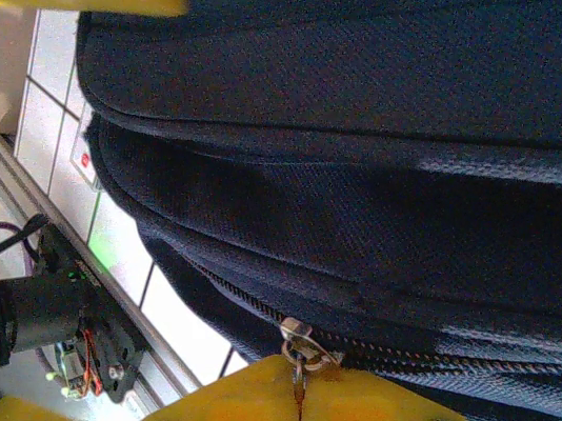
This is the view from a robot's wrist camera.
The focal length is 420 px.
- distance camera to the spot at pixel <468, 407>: 9 centimetres
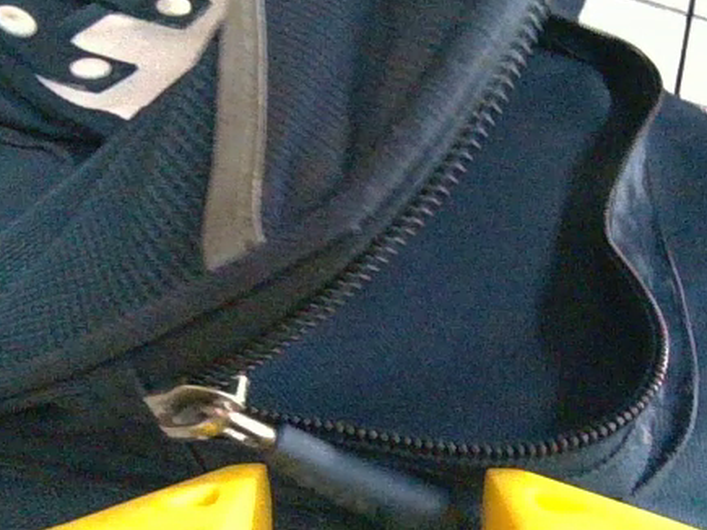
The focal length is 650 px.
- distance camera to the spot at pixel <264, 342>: 8 centimetres
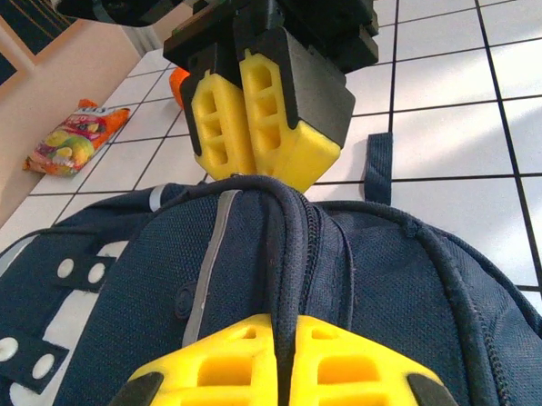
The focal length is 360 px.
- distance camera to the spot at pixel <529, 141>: 30 centimetres
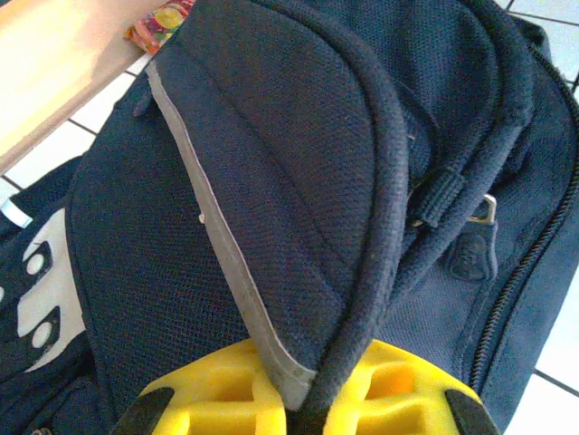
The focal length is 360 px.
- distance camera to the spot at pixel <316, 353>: 6 centimetres
